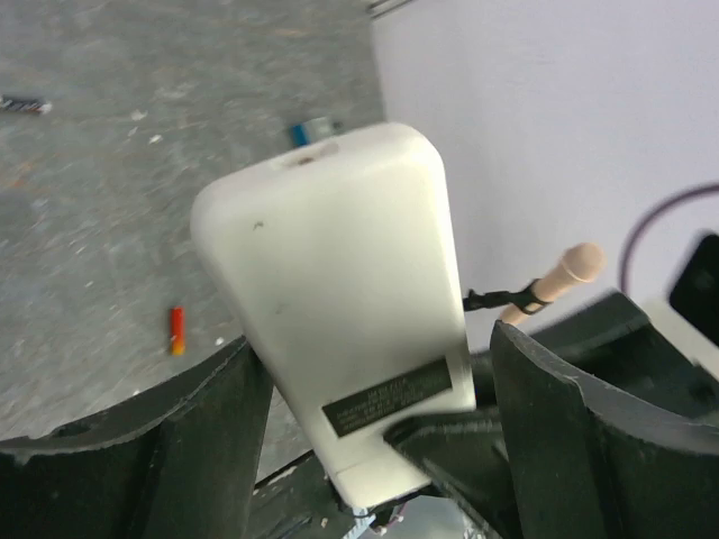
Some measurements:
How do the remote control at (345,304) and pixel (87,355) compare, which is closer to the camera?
The remote control at (345,304)
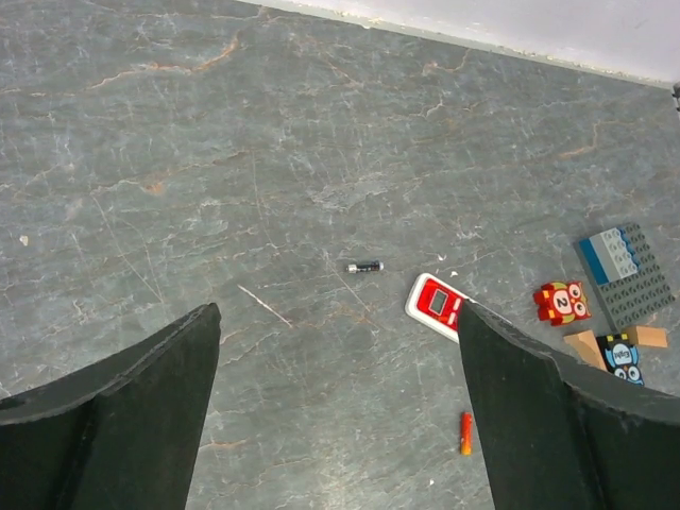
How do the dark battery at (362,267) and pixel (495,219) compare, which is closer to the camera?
The dark battery at (362,267)
